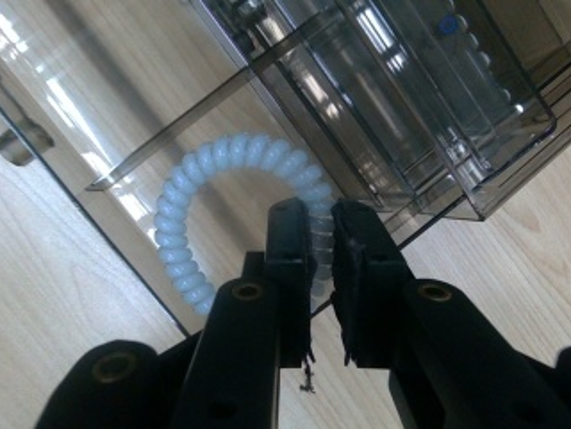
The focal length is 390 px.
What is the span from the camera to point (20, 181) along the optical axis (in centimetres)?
18.9

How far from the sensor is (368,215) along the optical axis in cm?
9.5

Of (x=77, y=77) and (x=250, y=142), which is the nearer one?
(x=250, y=142)

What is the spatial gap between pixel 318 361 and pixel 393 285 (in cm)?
16.1

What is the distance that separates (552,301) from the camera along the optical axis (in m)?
0.246

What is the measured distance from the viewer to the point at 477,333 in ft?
0.200

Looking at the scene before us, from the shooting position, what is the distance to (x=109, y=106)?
7.63 inches

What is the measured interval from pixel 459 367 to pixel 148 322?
0.181 m

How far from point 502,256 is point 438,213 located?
5.74 inches

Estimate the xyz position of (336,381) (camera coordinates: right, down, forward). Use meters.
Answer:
(0.029, 0.096, 0.223)

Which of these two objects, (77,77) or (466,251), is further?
(466,251)

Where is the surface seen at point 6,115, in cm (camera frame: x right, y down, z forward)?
(-7.6, -2.7, 10.3)

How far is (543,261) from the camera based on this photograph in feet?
0.797

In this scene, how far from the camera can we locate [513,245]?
23.9cm

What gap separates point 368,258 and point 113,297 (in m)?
0.166

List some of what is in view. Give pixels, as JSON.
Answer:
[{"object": "pale blue-white spiral hair tie", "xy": [197, 215]}, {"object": "smoky clear plastic organiser box", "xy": [402, 99]}]

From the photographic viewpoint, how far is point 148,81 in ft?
0.644

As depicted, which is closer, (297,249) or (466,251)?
(297,249)
